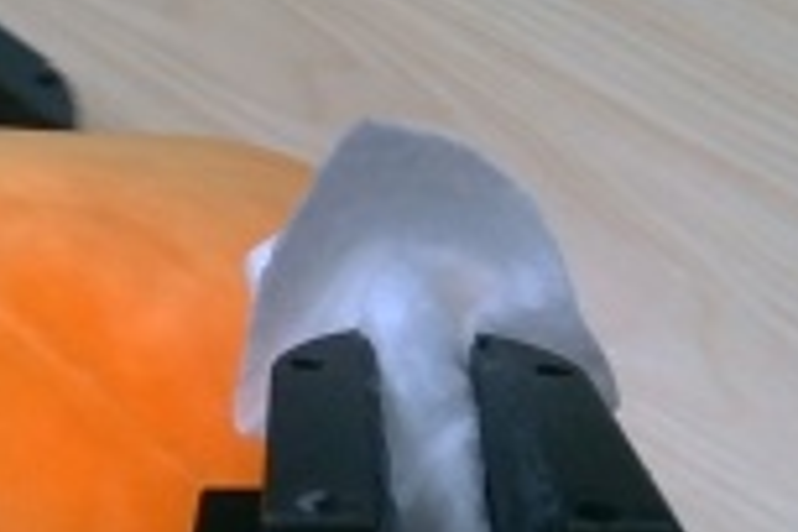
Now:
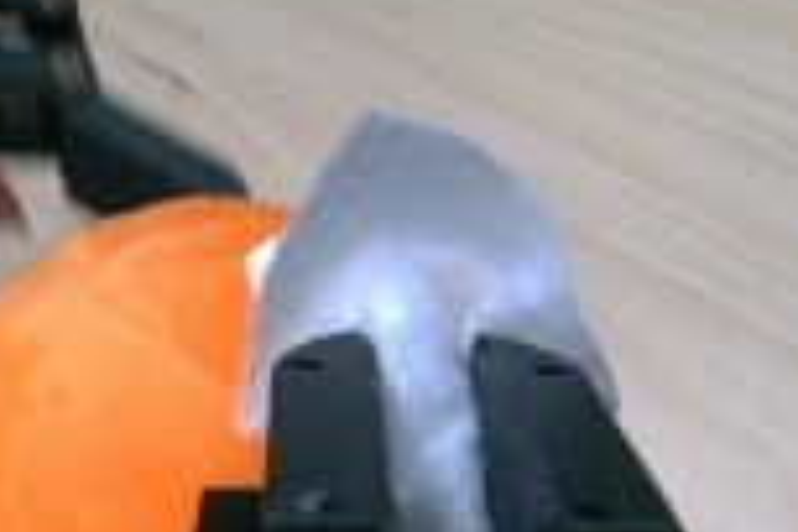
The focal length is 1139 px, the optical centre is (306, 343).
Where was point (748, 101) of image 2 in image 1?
out of view
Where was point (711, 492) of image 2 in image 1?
[622, 293]
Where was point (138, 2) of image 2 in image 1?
out of view
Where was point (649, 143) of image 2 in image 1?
out of view
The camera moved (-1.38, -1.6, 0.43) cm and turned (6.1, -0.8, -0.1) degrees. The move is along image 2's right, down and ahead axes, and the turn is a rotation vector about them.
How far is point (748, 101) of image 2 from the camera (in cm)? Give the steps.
Same point in image 1: out of view, so can't triangulate
Depth ≈ 34.2 cm
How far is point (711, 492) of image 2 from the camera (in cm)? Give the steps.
Same point in image 1: (622, 293)
Lens distortion: small
Without the rotation = (622, 293) rotated by (-6.1, 0.8, 0.1) degrees = (640, 415)
Shift in y = 415 - 492 = -77 px
Pixels from centre = 415 - 343 = 72 px
Depth = (focal length · move down - pixels from centre · move ahead) / shift = (1139 · (-1.6) - 72 · 0.43) / (-77) = (-1822.4 - 30.96) / (-77) = -1853.36 / (-77) = 24.1 cm
